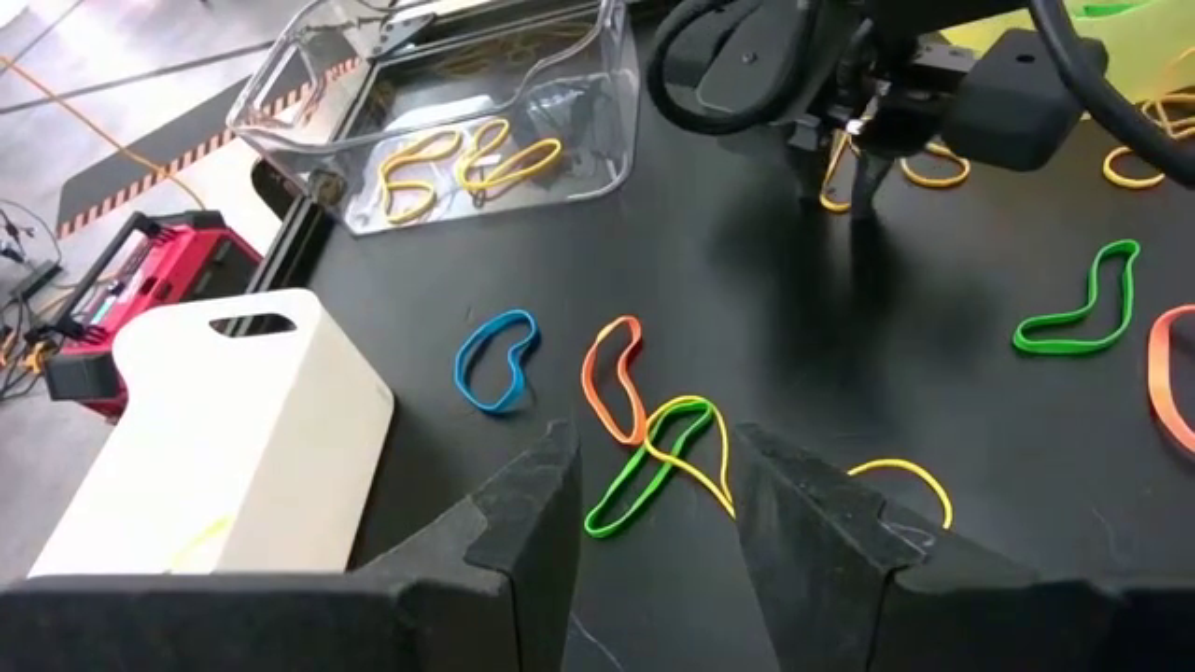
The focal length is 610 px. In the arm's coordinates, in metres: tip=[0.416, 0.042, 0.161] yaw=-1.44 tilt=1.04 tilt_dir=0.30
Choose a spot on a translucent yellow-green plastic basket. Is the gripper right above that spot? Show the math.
Translucent yellow-green plastic basket: at (1147, 30)
Spot straight below the gripper: (748, 641)
Error right in the image ≈ 0.226 m
Error up in the image ≈ 0.235 m
Image right, in the arm's axes = (cos(yaw), sin(yaw)) = (cos(-1.44), sin(-1.44)) = (0.130, -0.991)
Image up, in the arm's axes = (-sin(yaw), cos(yaw)) = (0.991, 0.130)
Move = error right * image right + error up * image up = 0.226 * (0.130, -0.991) + 0.235 * (0.991, 0.130) = (0.262, -0.193) m
Target = tip + move = (0.416, 0.042) + (0.262, -0.193) = (0.678, -0.151) m
Distance to move = sqrt(0.262^2 + (-0.193)^2) = 0.325 m
Lined up (within 0.02 m)? 0.325 >= 0.02, so no
